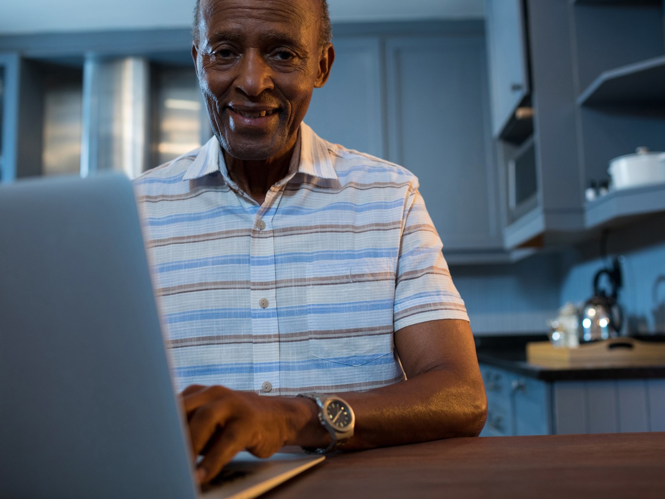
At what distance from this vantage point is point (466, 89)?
349 cm

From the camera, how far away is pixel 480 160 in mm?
3449

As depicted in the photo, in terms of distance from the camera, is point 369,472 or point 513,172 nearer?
point 369,472

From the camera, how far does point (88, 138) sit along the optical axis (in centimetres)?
352

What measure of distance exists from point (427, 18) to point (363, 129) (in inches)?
26.9

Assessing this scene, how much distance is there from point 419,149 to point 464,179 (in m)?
0.27

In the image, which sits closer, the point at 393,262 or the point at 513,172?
the point at 393,262

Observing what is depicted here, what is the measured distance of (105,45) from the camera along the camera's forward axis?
3.58 meters

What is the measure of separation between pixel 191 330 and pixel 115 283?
72 centimetres

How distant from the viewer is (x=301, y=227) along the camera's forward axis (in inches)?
45.1

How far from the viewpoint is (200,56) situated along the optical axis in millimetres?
1143

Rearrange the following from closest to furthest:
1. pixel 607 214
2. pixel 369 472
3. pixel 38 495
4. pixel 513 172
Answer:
pixel 38 495 < pixel 369 472 < pixel 607 214 < pixel 513 172

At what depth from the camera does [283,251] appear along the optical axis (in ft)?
3.71

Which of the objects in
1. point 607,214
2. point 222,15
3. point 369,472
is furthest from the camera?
point 607,214

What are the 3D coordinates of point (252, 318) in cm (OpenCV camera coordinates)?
(-13, 11, 109)

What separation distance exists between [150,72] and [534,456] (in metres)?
3.55

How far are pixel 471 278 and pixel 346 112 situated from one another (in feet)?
3.70

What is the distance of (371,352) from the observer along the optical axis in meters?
1.07

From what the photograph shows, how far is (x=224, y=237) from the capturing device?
3.78 feet

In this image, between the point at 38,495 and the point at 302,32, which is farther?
the point at 302,32

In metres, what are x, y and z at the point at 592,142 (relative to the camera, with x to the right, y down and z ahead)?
(0.93, -0.38, 2.42)

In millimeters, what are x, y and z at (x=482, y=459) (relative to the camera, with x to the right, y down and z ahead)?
(134, 188, 608)

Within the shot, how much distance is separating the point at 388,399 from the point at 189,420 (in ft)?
0.88
